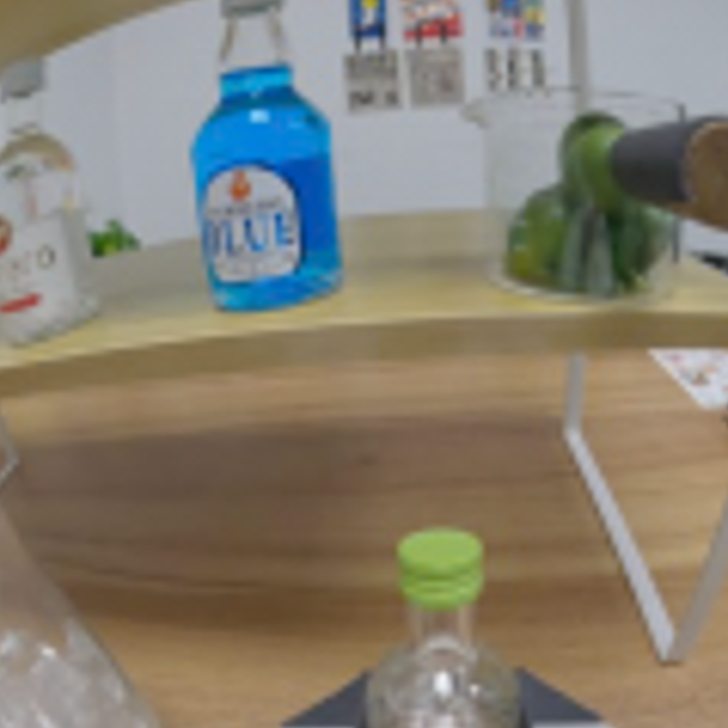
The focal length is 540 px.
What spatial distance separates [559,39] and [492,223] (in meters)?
1.95

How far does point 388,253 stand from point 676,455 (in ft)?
0.84

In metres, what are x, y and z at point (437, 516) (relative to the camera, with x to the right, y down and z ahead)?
(0.041, 0.087, 0.293)

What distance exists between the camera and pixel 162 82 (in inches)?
68.07

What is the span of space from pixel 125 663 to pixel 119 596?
5.1cm

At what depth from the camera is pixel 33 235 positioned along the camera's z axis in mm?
142

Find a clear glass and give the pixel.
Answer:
[15,663]

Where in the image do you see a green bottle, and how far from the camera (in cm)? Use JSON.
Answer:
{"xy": [633, 192], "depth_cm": 9.6}

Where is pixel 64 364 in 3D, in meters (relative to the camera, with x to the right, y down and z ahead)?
(-0.087, -0.002, 0.137)

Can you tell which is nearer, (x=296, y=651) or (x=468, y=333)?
(x=468, y=333)

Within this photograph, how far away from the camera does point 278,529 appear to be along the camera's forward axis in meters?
0.30

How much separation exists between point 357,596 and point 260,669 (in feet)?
0.20

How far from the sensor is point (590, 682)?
0.18 meters

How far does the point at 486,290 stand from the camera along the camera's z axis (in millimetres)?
142

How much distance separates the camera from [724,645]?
0.17m

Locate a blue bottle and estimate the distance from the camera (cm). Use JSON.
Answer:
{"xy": [266, 192], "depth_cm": 12.9}

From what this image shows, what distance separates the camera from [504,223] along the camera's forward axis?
0.14 metres

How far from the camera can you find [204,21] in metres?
1.63

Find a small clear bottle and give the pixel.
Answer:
(443, 706)

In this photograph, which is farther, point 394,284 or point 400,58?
point 400,58

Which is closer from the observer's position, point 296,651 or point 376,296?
point 376,296
